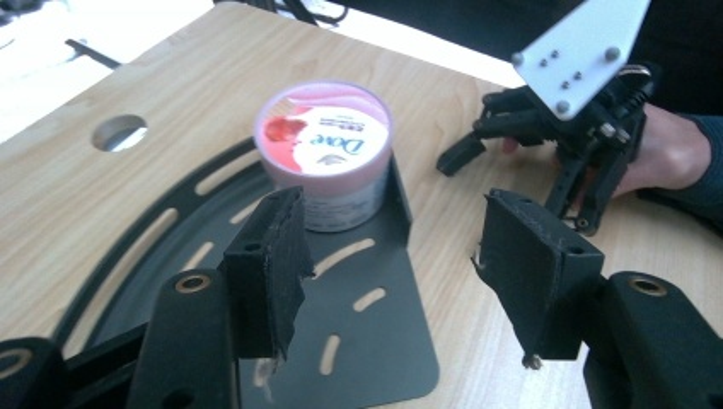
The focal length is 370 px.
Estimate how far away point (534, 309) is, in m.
0.081
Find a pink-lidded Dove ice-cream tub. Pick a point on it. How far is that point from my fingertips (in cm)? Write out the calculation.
Where the fingertips would meet: pixel (393, 229), depth ~ 11.4 cm
Pink-lidded Dove ice-cream tub: pixel (323, 140), depth ~ 24.7 cm
Ahead = object depth - fingertip depth = 24.7 - 11.4 = 13.3 cm
Right of the fingertips ~ -3.5 cm
Down from the fingertips ~ -5.1 cm
Straight-line distance = sqrt(ahead**2 + right**2 + down**2) = sqrt(13.3**2 + (-3.5)**2 + (-5.1)**2) = 14.7 cm
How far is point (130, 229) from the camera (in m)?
0.246
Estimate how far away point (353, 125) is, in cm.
25.5
